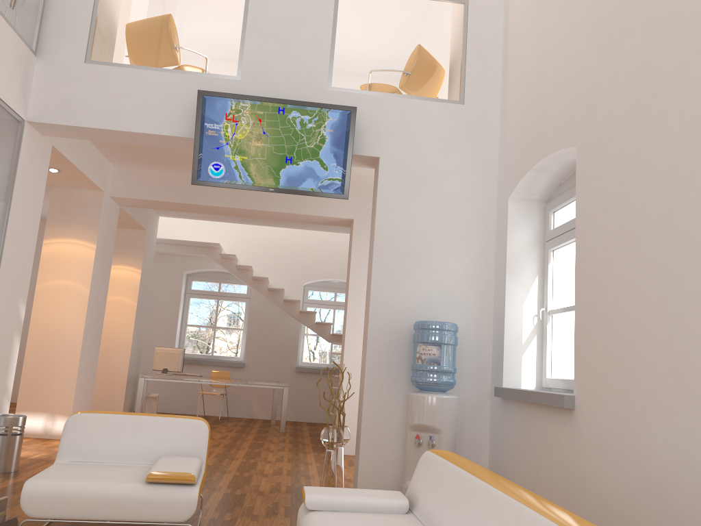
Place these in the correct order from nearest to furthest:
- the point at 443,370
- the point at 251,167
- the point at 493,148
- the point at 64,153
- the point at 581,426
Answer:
1. the point at 581,426
2. the point at 443,370
3. the point at 251,167
4. the point at 493,148
5. the point at 64,153

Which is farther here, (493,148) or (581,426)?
(493,148)

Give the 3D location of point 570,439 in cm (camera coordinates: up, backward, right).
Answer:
(-109, -376, 136)

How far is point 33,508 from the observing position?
3187 mm

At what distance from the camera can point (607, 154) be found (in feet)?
11.8

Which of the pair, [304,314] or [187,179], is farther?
[304,314]

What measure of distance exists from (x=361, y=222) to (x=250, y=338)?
4.51 metres

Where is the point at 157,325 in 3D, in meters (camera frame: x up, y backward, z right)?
(-1.17, -11.39, -3.63)

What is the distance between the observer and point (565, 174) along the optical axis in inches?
192

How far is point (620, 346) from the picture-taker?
3.27 metres

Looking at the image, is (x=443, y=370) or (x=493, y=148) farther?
(x=493, y=148)

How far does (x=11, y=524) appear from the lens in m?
3.31

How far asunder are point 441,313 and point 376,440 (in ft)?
4.06

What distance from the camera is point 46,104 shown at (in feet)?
17.7

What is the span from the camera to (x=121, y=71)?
5.50 meters

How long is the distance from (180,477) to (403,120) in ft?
12.2

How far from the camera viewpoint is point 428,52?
5.83 m

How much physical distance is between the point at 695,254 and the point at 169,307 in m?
10.1

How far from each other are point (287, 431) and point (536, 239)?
18.9 ft

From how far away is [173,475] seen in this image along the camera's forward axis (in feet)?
11.0

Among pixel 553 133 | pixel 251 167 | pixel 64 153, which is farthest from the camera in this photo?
pixel 64 153

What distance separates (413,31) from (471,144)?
1.25 m

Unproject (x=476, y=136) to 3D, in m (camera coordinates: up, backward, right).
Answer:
(1.19, -5.71, 1.19)
